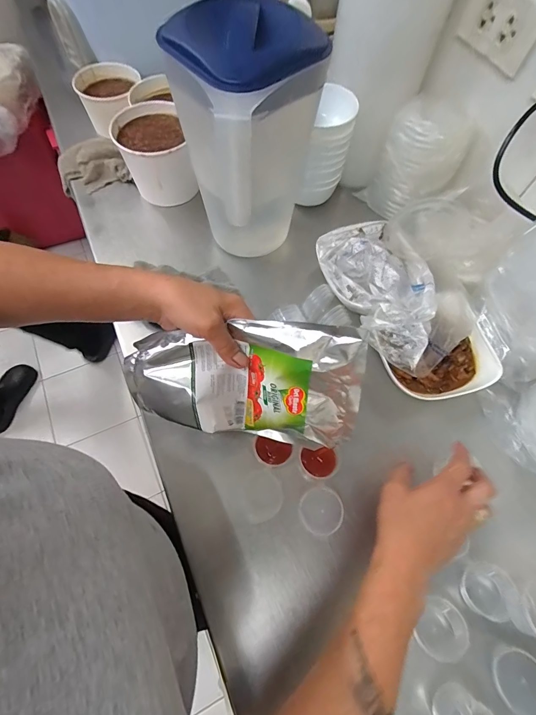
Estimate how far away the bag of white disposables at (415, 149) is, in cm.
57.0
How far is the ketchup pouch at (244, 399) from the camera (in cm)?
34.7
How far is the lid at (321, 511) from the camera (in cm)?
38.2
